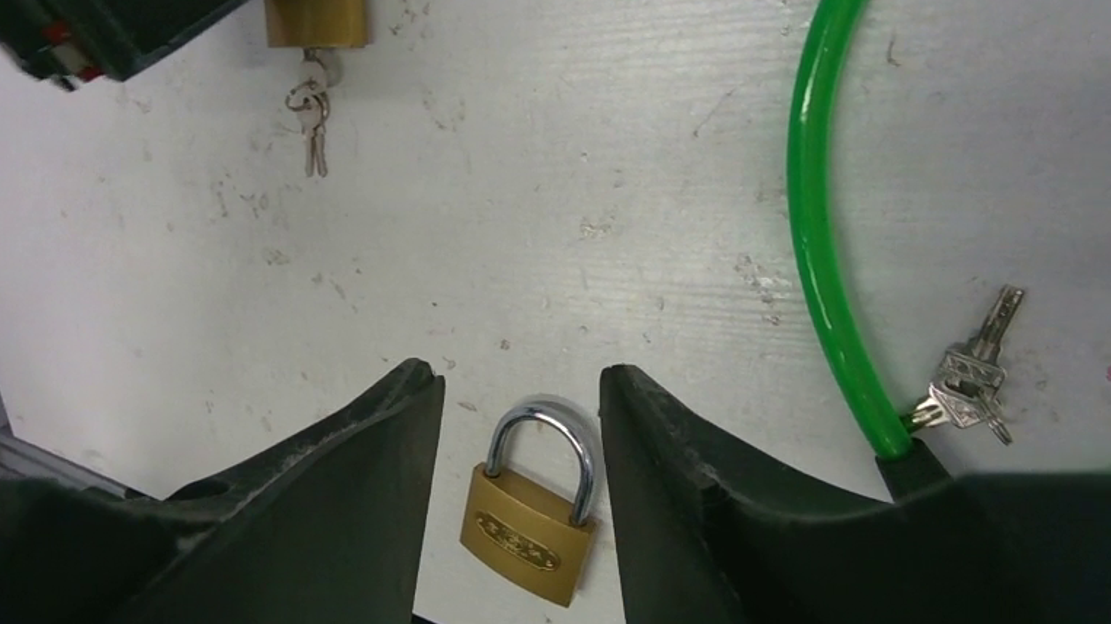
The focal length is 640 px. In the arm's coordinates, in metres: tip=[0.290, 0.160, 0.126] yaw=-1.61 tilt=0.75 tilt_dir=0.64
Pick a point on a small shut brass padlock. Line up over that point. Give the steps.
Small shut brass padlock: pixel (529, 527)
Going straight down, the gripper lands at: (676, 255)
Gap right in the picture ≈ -0.057 m
Gap up in the picture ≈ -0.140 m
Picture right, in the arm's axes = (cos(yaw), sin(yaw)) = (cos(-1.61), sin(-1.61)) = (-0.039, -0.999)
Picture up, in the arm's axes = (-sin(yaw), cos(yaw)) = (0.999, -0.039)
Move = gap right × picture right + gap up × picture up = -0.057 × (-0.039, -0.999) + (-0.140) × (0.999, -0.039) = (-0.138, 0.062) m
Target = tip + move = (0.290, 0.160) + (-0.138, 0.062) = (0.152, 0.222) m
Length of the move = √((-0.138)² + 0.062²) = 0.151 m
Already lined up (within 0.02 m)? 0.151 ≥ 0.02, so no
